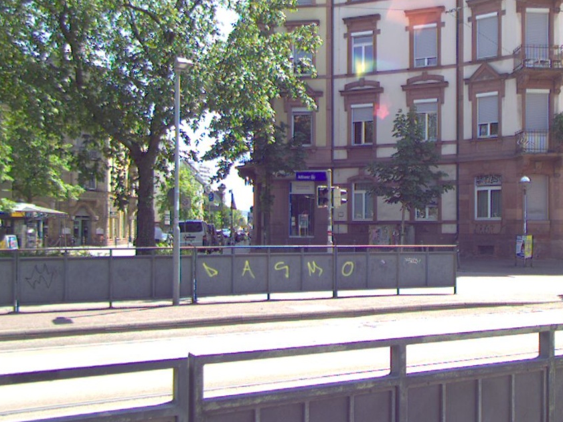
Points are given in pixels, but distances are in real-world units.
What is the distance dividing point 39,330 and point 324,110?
2668 centimetres

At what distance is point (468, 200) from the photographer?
100 ft

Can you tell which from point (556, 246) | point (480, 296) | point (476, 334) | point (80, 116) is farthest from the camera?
point (556, 246)

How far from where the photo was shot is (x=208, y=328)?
9.56 m

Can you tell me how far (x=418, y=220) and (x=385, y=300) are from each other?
70.0 ft

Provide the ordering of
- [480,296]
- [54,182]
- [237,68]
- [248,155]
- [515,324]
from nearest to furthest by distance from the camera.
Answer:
1. [515,324]
2. [480,296]
3. [237,68]
4. [248,155]
5. [54,182]

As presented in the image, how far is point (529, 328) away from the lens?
9003 millimetres

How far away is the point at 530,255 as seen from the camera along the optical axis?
2804 centimetres

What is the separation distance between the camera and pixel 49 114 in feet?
67.3

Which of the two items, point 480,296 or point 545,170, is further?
point 545,170

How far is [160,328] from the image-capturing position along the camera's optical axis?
31.4 ft

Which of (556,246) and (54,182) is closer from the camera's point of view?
(556,246)

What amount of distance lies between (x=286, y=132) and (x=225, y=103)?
1475 centimetres

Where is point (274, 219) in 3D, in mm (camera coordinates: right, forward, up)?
(-277, 34737, -445)

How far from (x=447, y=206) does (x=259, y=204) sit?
1043 centimetres

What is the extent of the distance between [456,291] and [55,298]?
24.3ft

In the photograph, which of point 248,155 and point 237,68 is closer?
point 237,68

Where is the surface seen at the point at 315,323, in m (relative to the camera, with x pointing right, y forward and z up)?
(0.52, 9.83, -1.61)

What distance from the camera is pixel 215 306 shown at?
10.6 m

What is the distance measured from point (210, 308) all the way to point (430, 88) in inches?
952

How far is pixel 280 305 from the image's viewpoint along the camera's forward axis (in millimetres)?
10751

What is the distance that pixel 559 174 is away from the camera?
29249mm

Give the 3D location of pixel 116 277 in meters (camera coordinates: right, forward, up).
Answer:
(-2.75, 11.45, -1.08)
